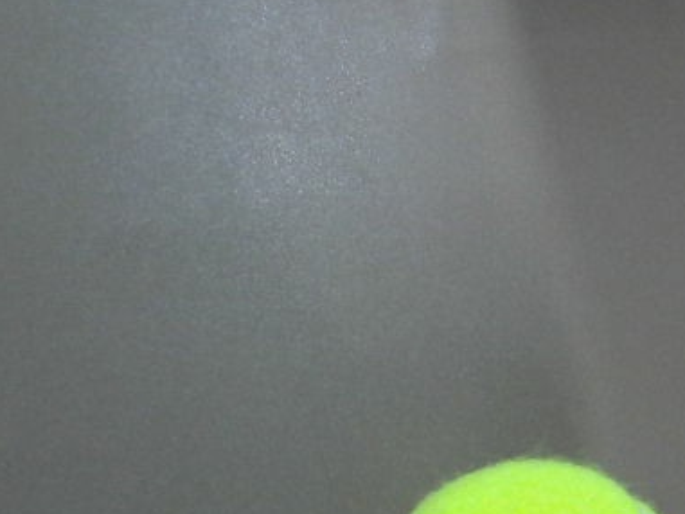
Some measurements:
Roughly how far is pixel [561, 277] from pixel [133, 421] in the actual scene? 11.5 cm.
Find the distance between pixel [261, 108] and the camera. 22.8 cm.
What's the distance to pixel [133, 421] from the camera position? 20.3 cm.
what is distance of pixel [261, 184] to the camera 22.2 cm.
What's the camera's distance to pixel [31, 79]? 22.5 cm.
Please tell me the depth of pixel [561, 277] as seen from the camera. 22.2 cm.
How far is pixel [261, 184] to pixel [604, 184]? 9.7 cm.
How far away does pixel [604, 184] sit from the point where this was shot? 23.1 cm.
